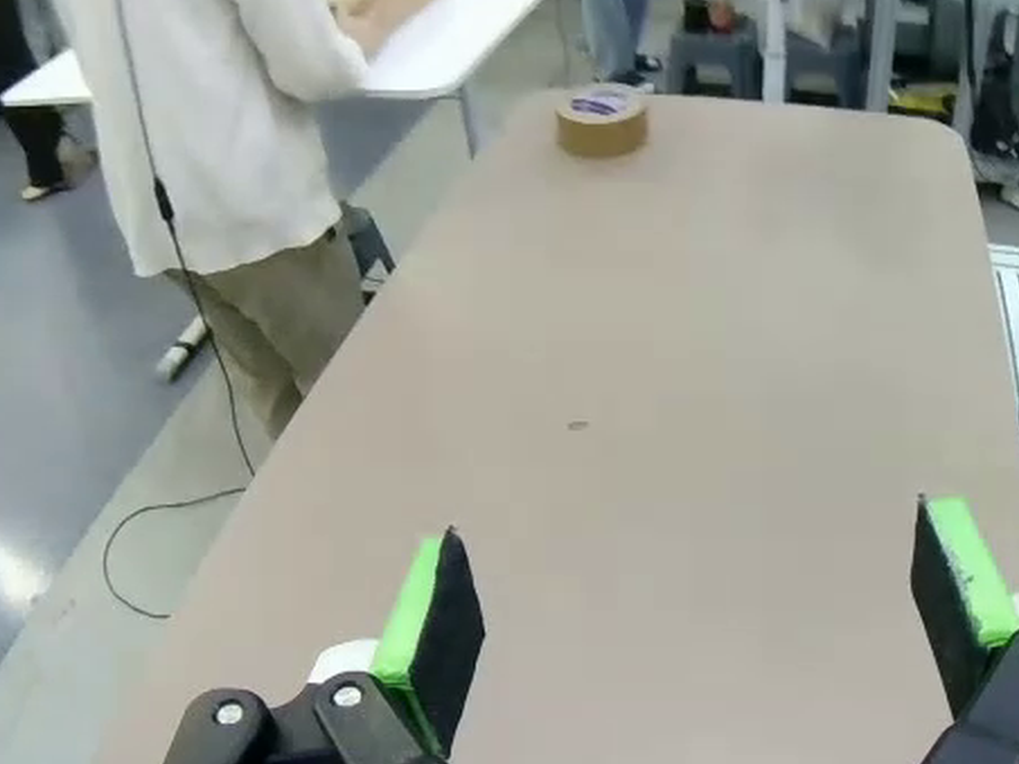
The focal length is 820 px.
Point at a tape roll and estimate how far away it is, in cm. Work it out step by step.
Location: (605, 122)
Opposite edges: (557, 121), (645, 121)
Span in the image = 645 - 557 = 88 px
True span ≈ 10.5 cm
Depth = focal length × true span / span in the image = 820 × 10.5 / 88 = 97.8 cm
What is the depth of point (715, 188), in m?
0.902
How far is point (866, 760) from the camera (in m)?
0.419
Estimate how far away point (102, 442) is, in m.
1.828
